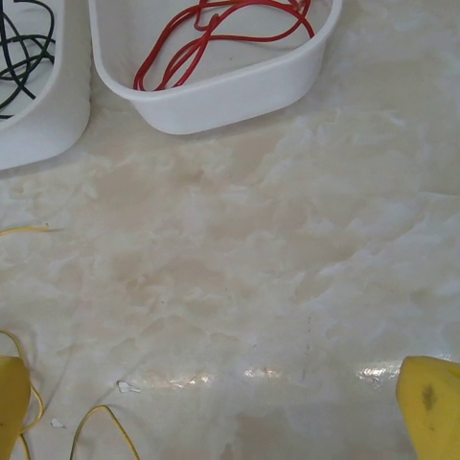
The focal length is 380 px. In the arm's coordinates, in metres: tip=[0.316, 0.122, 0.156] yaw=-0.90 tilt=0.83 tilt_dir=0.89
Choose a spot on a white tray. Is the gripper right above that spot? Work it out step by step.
White tray: at (241, 80)
Spot straight below the gripper: (268, 373)
Gap right in the picture ≈ 0.000 m
Gap up in the picture ≈ 0.165 m
Picture right, in the arm's axes = (cos(yaw), sin(yaw)) = (cos(-0.90), sin(-0.90)) = (0.622, -0.783)
Picture up, in the arm's axes = (-sin(yaw), cos(yaw)) = (0.783, 0.622)
Move = gap right · picture right + gap up · picture up = 0.000 · (0.622, -0.783) + 0.165 · (0.783, 0.622) = (0.129, 0.103) m
Goal = tip + move = (0.316, 0.122) + (0.129, 0.103) = (0.445, 0.225) m
Length of the move = √(0.129² + 0.103²) = 0.165 m
Lined up (within 0.02 m)? 0.165 ≥ 0.02, so no
